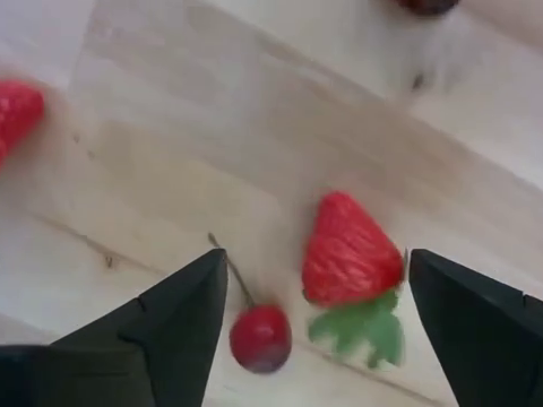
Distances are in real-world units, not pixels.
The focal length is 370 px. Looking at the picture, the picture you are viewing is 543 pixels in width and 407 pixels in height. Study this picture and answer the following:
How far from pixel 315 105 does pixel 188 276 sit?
0.06 m

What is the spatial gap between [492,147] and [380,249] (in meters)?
0.05

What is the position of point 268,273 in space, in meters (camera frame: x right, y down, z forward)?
(-0.001, 0.025, 0.134)

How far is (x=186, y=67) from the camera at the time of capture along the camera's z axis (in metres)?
0.11

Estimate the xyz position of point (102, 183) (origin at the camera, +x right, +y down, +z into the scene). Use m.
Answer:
(-0.056, -0.007, 0.125)

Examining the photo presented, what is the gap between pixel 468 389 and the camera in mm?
78

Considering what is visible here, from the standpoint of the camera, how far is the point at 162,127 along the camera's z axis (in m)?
0.12

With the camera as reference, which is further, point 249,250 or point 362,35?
point 249,250

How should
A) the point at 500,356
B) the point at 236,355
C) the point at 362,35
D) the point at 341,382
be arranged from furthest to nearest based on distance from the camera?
the point at 341,382 → the point at 236,355 → the point at 362,35 → the point at 500,356

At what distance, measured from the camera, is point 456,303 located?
0.08 meters

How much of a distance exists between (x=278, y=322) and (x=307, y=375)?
0.04 metres

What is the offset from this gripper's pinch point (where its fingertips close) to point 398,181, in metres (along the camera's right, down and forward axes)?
(0.025, -0.025, 0.011)

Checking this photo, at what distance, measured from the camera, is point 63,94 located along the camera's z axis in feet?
0.38

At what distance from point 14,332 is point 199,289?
0.11 m

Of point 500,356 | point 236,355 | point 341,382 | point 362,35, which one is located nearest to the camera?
point 500,356

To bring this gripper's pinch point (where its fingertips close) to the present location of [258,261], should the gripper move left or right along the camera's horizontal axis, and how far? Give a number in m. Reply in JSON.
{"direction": "left", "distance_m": 0.021}

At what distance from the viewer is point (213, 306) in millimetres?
90

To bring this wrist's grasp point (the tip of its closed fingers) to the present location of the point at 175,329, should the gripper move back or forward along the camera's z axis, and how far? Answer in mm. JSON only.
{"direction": "back", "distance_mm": 40}

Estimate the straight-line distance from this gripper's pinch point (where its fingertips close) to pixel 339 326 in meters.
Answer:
0.03

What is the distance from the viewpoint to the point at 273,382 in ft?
0.50

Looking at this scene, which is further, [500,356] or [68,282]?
[68,282]

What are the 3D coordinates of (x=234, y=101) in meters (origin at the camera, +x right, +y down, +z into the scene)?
(-0.011, -0.031, 0.114)

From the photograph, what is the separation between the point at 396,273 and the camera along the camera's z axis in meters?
0.10

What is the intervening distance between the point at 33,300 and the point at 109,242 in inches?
1.60

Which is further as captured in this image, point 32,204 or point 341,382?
point 341,382

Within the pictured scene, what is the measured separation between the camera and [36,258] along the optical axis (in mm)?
136

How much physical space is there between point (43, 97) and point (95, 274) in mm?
62
